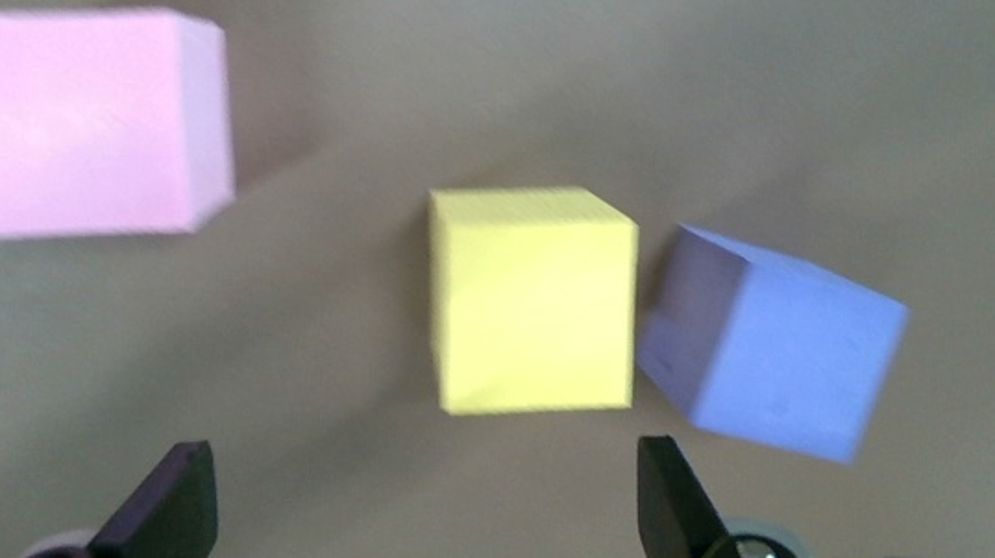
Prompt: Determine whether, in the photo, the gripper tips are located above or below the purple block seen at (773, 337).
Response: below

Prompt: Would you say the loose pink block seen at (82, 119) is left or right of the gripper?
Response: left

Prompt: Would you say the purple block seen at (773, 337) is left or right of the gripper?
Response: right

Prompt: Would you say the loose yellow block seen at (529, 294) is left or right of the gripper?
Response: right

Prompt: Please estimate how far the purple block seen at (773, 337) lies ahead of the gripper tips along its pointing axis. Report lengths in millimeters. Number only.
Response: 72

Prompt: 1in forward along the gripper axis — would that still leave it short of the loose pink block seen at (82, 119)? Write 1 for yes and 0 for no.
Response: 1

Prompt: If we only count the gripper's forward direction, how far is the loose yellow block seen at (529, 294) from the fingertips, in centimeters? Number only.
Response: 6.0

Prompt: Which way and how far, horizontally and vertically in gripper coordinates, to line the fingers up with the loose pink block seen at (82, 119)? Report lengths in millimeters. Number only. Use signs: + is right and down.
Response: -98, -75

